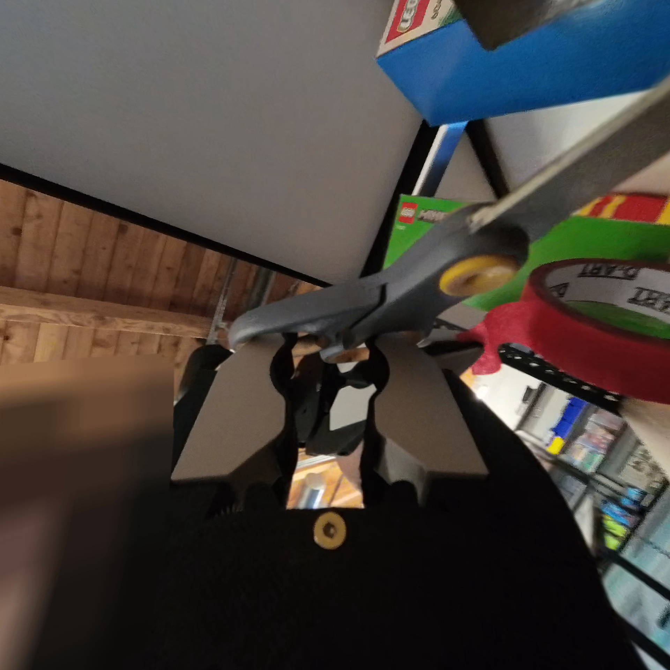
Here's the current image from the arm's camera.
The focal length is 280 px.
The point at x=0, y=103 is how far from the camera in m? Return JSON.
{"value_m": 0.31}
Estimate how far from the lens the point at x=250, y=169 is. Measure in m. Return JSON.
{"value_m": 0.50}
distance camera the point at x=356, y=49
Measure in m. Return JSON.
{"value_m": 0.55}
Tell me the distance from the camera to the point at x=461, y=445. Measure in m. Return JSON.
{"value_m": 0.07}
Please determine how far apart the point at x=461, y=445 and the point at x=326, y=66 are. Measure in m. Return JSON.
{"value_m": 0.70}
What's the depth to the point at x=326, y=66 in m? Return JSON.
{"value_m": 0.52}
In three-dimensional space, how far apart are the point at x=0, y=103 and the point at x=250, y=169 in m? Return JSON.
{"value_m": 0.29}
